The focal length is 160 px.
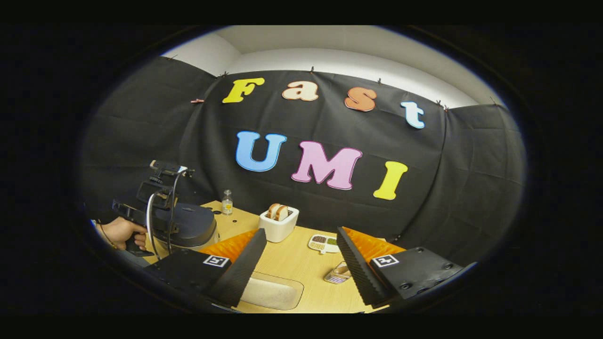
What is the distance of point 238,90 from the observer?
84.7cm

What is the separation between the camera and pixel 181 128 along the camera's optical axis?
0.828m

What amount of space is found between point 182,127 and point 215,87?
1.408 ft

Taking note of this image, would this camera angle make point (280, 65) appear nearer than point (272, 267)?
No

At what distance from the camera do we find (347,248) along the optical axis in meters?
0.103

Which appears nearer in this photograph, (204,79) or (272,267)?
(272,267)

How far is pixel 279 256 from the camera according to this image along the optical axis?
55.3cm

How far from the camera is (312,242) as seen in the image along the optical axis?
696mm

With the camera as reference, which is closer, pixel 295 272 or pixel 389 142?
pixel 295 272

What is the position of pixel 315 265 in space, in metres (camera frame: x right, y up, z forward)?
(0.058, -0.446, 0.519)

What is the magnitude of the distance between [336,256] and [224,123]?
3.719 ft

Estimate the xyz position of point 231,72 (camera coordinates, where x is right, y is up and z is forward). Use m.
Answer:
(-0.559, 0.898, 0.822)

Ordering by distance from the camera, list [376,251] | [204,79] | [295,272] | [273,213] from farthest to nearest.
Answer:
[204,79], [273,213], [295,272], [376,251]

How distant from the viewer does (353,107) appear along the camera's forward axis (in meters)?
0.785

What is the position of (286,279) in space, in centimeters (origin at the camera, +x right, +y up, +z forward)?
(-5.6, -44.2, 41.2)

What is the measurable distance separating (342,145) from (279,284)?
0.823 meters

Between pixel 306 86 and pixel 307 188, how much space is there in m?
0.742

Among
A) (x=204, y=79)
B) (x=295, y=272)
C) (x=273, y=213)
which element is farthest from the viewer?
(x=204, y=79)

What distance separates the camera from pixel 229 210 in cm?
83.6

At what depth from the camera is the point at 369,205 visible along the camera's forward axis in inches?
32.53

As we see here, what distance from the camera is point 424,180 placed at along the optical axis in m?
0.746

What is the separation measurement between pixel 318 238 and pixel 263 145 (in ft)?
2.328

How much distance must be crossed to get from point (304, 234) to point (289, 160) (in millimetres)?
502
